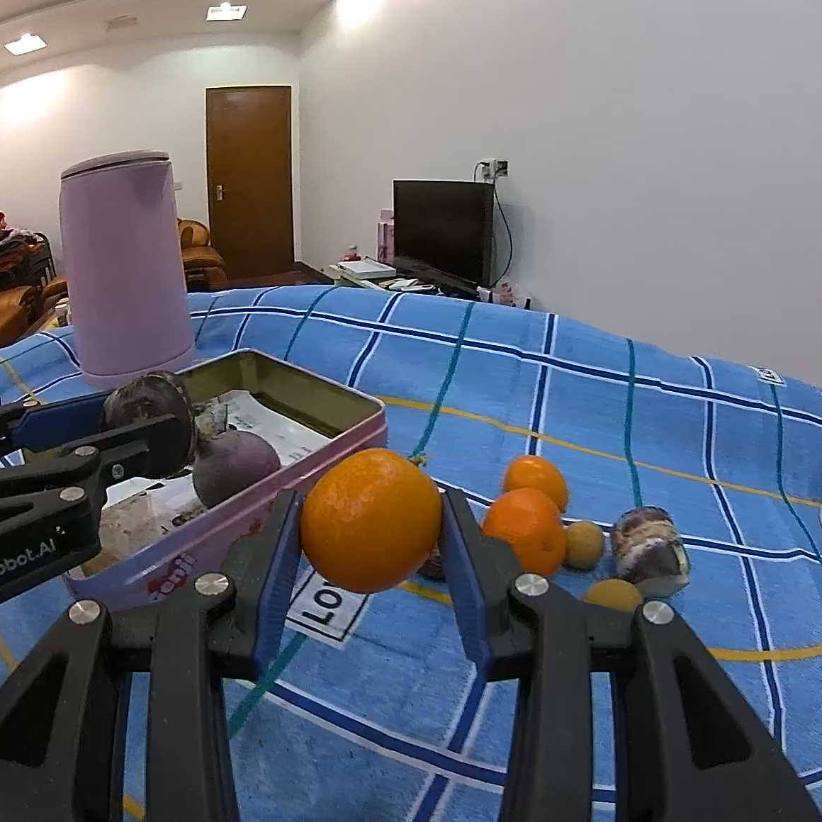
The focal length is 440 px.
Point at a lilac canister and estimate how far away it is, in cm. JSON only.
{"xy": [115, 200], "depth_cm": 32.1}
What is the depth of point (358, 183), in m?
2.866
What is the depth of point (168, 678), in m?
0.052
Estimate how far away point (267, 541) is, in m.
0.094
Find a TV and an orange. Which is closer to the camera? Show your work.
TV: pixel (442, 222), depth ≈ 187.2 cm
Orange: pixel (371, 513), depth ≈ 10.3 cm
Comparison: 10.3 < 187.2
Closer to the camera: orange
